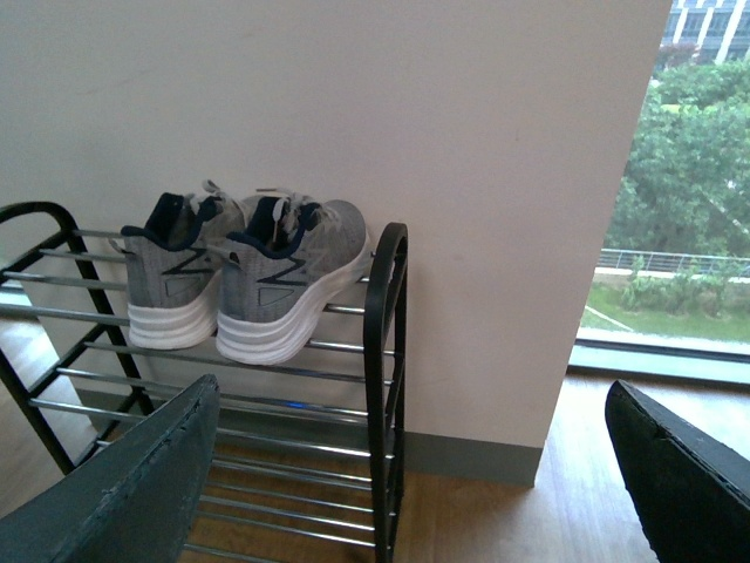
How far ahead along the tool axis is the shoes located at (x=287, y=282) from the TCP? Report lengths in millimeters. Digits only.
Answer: 285
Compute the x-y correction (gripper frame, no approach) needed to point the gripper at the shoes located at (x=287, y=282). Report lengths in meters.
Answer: 0.087 left and 0.134 down
